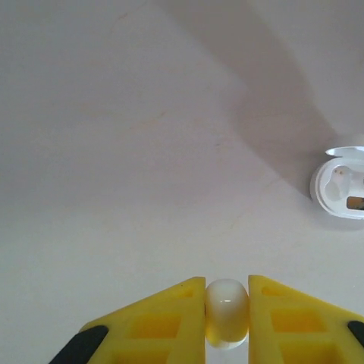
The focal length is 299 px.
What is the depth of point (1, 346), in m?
0.18
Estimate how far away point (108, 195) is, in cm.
19.2
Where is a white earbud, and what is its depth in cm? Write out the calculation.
Pixel: (227, 312)
Edge pixels: (227, 279), (227, 348)
Apparent size = 348 − 279 = 69 px
Real size ≈ 2.0 cm
Distance = focal length × real size ÷ apparent size = 299 × 2.0 ÷ 69 = 8.7 cm
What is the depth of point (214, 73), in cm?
20.8
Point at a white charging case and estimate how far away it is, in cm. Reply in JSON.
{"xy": [355, 188], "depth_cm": 19.8}
